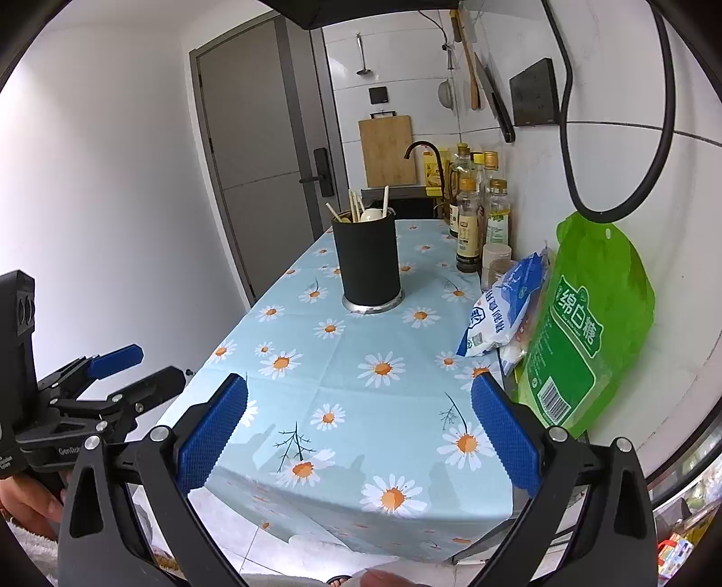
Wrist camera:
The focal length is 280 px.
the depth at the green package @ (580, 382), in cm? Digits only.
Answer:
16.4
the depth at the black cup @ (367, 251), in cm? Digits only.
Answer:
43.8
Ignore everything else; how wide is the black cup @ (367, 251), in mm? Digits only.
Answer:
100
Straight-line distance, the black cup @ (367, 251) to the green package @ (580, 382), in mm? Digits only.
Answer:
352
